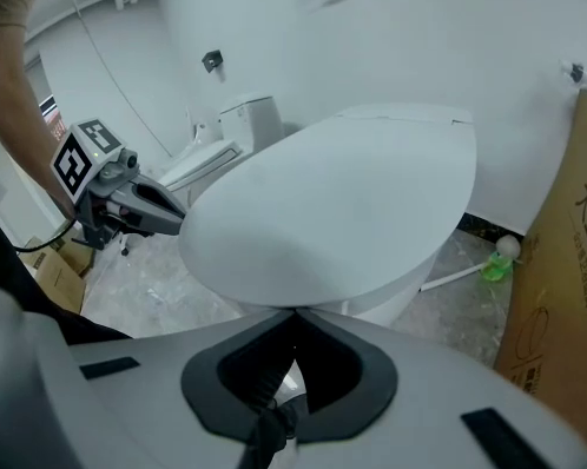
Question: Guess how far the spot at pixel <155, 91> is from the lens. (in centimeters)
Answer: 141.2 centimeters

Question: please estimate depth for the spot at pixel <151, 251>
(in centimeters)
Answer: 115.9 centimeters

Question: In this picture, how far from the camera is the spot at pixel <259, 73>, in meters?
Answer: 0.851 meters

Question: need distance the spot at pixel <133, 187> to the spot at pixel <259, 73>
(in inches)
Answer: 45.2 inches

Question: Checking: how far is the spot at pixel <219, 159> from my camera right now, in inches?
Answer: 28.7 inches

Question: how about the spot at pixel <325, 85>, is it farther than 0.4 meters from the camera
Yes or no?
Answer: Yes

